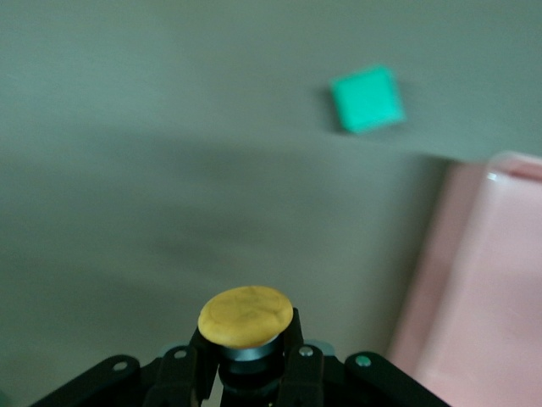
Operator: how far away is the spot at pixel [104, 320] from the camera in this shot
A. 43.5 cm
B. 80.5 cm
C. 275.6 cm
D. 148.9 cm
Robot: A
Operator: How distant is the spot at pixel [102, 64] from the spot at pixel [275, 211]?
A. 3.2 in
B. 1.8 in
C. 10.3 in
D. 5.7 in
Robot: C
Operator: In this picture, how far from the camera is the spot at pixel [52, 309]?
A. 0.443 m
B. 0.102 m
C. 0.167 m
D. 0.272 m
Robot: A
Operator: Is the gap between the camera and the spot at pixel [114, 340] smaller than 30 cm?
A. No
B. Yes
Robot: A
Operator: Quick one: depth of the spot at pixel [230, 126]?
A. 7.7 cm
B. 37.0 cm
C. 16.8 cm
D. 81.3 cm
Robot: B
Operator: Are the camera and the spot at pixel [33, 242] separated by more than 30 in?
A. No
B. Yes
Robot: A
